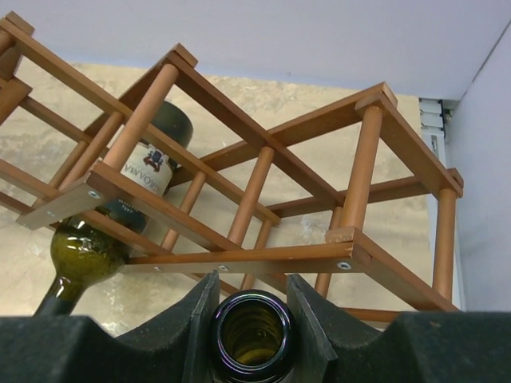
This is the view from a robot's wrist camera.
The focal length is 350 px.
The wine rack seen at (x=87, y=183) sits 12.1 centimeters from the gripper's fingertips.
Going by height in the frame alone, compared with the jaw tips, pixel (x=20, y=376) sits lower.
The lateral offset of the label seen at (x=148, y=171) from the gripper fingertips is 11.2 centimeters left.
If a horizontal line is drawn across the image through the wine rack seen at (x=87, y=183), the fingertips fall below it.
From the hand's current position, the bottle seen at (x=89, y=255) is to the left.
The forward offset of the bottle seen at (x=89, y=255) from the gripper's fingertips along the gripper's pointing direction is 12.1 centimeters.
